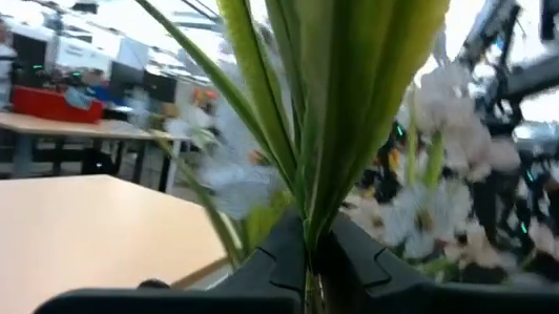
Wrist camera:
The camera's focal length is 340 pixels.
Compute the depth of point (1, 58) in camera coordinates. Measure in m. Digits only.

2.967

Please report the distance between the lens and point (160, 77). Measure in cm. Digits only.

408.2

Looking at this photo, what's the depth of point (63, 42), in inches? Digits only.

136.2

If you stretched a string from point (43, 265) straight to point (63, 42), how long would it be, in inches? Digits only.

144.3

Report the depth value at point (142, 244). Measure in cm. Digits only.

73.9

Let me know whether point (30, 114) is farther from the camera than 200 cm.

Yes.

